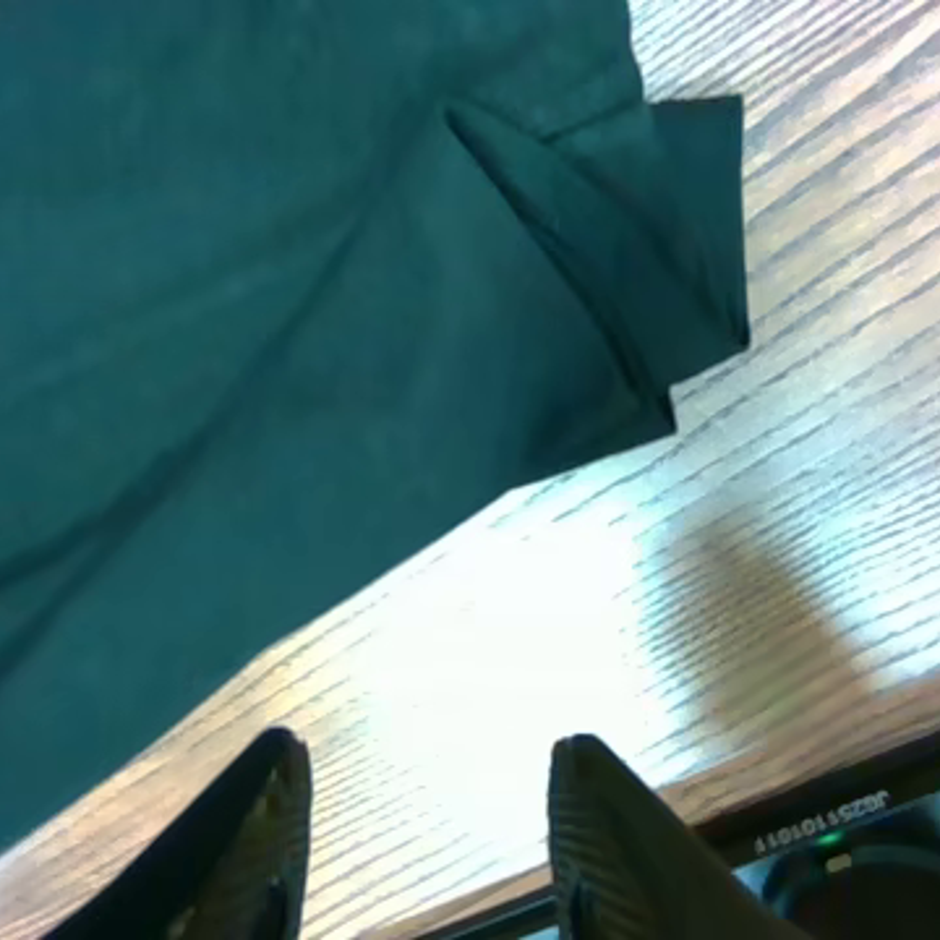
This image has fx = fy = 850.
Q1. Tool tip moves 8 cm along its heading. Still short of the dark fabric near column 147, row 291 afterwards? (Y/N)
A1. Y.

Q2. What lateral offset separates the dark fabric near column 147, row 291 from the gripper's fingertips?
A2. From here, 3.4 in to the left.

